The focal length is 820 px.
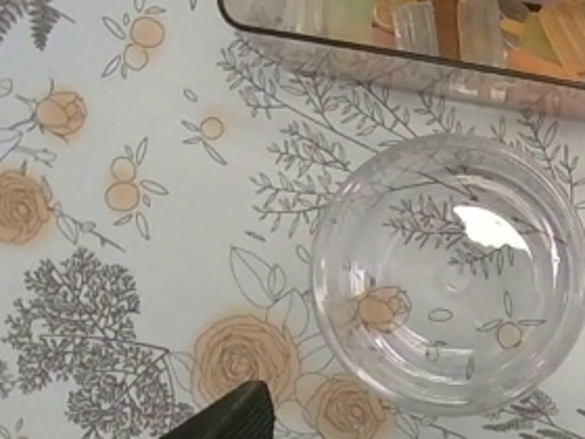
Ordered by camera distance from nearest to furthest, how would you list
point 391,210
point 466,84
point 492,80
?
point 492,80 < point 466,84 < point 391,210

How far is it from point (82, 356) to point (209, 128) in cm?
9.7

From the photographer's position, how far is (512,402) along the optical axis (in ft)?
0.927

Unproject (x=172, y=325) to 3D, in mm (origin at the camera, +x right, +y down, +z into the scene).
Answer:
(-43, 39, 314)

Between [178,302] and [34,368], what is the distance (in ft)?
0.201

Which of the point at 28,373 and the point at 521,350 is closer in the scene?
the point at 521,350

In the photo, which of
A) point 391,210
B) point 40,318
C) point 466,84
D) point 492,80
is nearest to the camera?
point 492,80

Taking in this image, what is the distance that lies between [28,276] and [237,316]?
8.1cm

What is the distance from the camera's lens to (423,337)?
29.1cm

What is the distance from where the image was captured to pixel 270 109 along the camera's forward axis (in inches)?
12.20

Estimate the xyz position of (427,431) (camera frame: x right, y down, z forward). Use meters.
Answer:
(0.048, 0.077, 0.289)

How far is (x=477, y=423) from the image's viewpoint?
0.935 feet

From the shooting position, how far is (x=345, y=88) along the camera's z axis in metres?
0.304

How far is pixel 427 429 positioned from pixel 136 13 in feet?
0.611

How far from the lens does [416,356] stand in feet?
0.956

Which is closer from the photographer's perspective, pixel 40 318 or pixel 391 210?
pixel 391 210

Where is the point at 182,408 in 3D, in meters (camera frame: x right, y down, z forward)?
(-0.040, 0.070, 0.311)

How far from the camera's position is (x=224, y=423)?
0.121 m

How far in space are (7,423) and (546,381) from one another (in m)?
0.203

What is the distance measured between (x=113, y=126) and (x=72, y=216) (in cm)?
3.7

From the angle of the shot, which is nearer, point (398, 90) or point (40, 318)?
point (398, 90)

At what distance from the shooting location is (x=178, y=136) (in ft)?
1.041

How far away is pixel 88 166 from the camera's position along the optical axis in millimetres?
325
